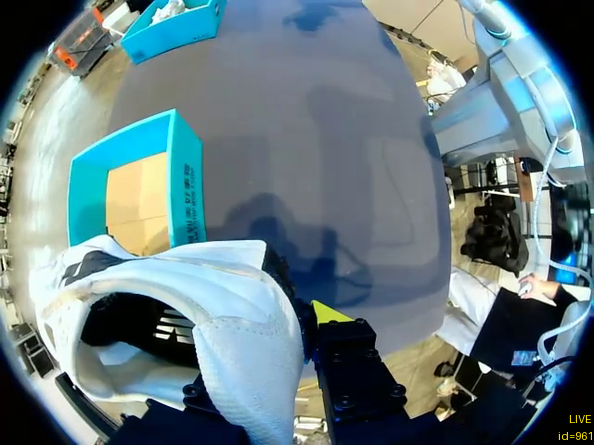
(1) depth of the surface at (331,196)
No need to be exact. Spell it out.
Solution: three hundred ninety-seven millimetres
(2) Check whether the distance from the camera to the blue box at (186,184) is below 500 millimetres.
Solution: yes
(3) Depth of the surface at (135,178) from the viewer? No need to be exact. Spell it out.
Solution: three hundred thirty-one millimetres
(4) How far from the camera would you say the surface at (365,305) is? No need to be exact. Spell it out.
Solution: four hundred fourteen millimetres
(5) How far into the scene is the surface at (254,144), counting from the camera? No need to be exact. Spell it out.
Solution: three hundred seventy-four millimetres
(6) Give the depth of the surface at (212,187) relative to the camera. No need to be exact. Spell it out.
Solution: three hundred sixty-three millimetres
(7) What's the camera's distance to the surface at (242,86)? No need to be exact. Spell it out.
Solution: three hundred sixty-six millimetres
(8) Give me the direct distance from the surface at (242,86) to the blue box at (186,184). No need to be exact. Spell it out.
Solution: two hundred eighty-four millimetres
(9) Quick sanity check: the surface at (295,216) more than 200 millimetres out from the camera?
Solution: yes
